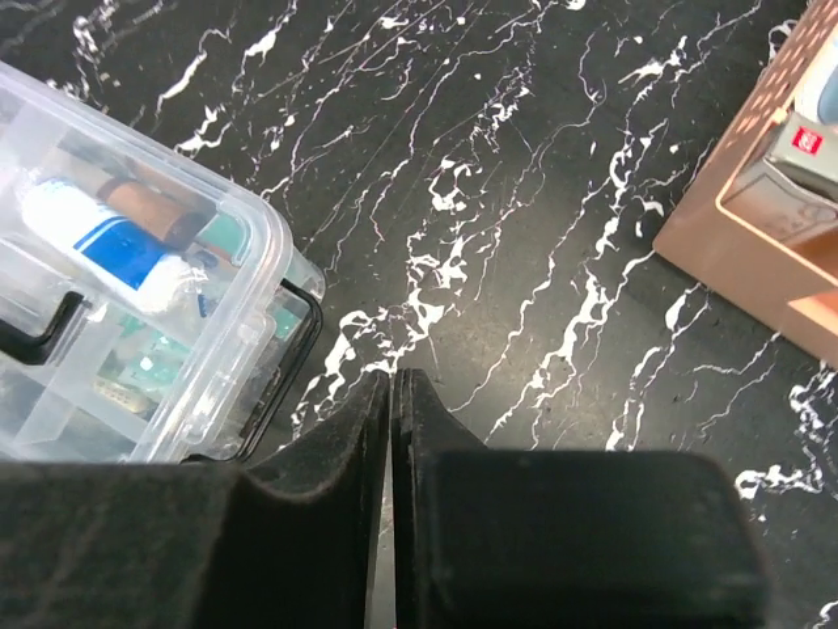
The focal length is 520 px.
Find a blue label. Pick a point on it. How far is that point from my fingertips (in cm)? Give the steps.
Where the fingertips would meet: pixel (391, 377), depth ≈ 14.9 cm
Blue label: pixel (118, 245), depth ≈ 24.1 cm
Ahead = object depth - fingertip depth = 24.1 - 14.9 = 9.2 cm
Right of the fingertips ≈ -13.4 cm
Down from the fingertips ≈ -5.1 cm
Total distance = √(ahead² + right² + down²) = √(9.2² + (-13.4)² + (-5.1)²) = 17.0 cm
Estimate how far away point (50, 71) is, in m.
0.404
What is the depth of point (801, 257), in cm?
27.5
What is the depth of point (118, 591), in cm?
2.9
